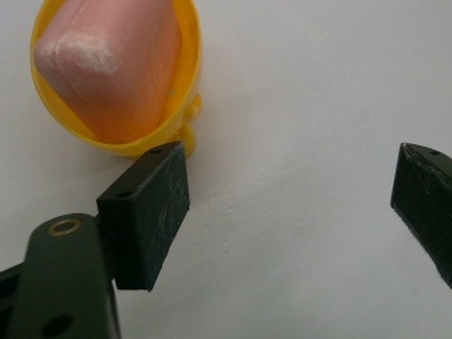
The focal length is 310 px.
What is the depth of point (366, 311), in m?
0.15
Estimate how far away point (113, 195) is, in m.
0.07
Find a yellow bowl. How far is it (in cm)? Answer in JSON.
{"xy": [182, 109], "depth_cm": 13.2}
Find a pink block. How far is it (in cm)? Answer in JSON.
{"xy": [108, 47], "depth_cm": 10.5}
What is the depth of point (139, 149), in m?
0.13
